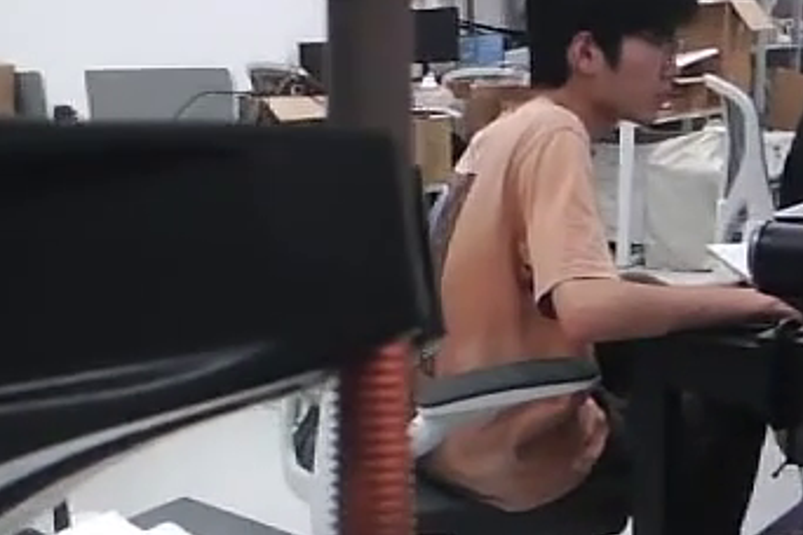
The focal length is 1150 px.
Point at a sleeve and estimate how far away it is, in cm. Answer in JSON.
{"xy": [567, 249], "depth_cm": 145.0}
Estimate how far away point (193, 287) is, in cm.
12.0
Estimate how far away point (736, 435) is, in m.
1.707
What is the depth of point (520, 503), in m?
1.662
